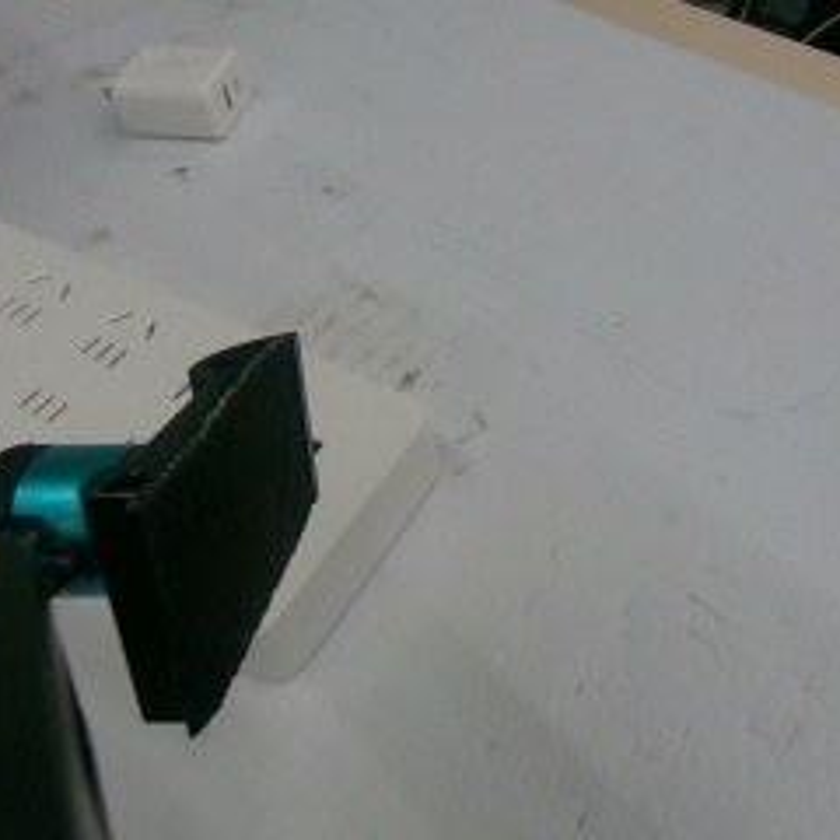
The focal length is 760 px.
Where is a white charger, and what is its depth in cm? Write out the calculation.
Location: (183, 85)
Endpoints: (110, 92), (253, 92)
Span in pixels = 253 - 110 = 143 px
Physical span ~ 6.6 cm
Distance = focal length * physical span / span in pixels = 760 * 6.6 / 143 = 35.1 cm
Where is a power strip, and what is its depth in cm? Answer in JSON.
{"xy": [5, 344], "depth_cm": 25.3}
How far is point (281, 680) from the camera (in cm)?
21.0
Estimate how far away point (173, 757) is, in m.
0.20
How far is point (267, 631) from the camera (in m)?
0.19
